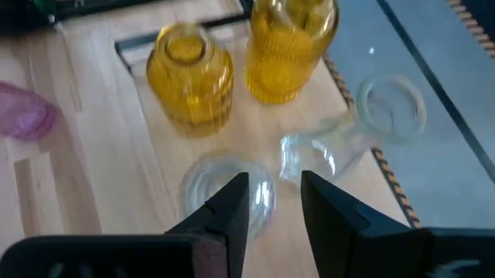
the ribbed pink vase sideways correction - left by 31.0 cm
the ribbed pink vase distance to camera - 32.9 cm
